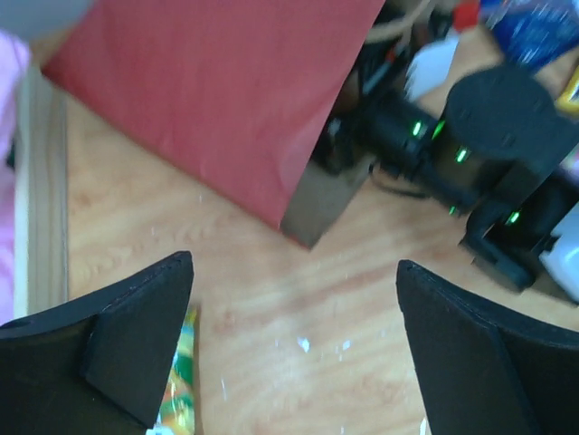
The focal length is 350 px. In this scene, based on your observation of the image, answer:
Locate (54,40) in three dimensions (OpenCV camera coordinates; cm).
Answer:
(-31.4, -23.5, 45.6)

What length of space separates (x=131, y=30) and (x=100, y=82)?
0.160 feet

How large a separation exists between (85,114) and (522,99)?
0.459 meters

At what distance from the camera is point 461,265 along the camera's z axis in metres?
0.350

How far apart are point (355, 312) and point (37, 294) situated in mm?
323

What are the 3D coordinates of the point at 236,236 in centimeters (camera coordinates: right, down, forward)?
(-6.3, 1.7, 38.3)

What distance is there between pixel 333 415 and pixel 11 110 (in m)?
0.376

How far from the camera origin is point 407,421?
332mm

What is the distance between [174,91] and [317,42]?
11.2 centimetres

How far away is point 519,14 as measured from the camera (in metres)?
0.350

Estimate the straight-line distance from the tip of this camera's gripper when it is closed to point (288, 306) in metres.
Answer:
0.226

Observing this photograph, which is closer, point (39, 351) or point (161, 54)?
point (39, 351)

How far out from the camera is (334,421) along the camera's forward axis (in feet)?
1.117

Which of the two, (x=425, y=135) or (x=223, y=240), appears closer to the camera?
(x=425, y=135)

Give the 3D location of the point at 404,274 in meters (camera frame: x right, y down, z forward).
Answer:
(0.043, 0.021, 0.139)

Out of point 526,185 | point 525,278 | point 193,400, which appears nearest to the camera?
point 526,185

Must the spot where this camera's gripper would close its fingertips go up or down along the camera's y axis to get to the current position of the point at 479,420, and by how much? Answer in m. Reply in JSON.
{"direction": "down", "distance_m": 0.029}

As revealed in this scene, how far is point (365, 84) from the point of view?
0.909ft

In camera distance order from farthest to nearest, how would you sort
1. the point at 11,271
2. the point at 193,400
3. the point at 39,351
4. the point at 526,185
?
the point at 11,271, the point at 193,400, the point at 526,185, the point at 39,351

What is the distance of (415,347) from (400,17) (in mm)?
234

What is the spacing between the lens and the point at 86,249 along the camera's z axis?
403mm

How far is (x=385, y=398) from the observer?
0.338 m

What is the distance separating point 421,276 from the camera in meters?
0.123

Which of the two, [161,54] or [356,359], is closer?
[161,54]

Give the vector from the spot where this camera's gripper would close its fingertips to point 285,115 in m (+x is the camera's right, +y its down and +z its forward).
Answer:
(-0.006, -0.087, 0.082)

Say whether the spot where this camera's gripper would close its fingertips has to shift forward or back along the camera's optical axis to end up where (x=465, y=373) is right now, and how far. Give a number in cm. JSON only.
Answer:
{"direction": "back", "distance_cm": 6.0}

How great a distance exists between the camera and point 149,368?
4.29 inches
